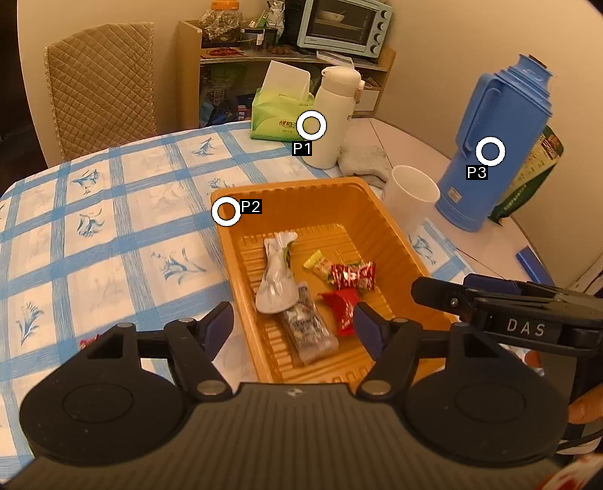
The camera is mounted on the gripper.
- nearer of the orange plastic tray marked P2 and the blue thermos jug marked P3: The orange plastic tray.
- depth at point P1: 0.456 m.
